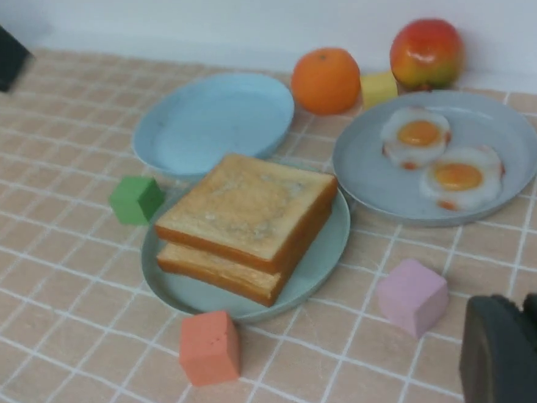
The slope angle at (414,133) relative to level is 5 degrees.
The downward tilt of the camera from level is 41 degrees.
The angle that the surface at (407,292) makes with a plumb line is 87 degrees.
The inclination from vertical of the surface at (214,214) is 86 degrees.
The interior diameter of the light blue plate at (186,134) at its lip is 18cm.
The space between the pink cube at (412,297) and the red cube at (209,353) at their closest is 11cm.
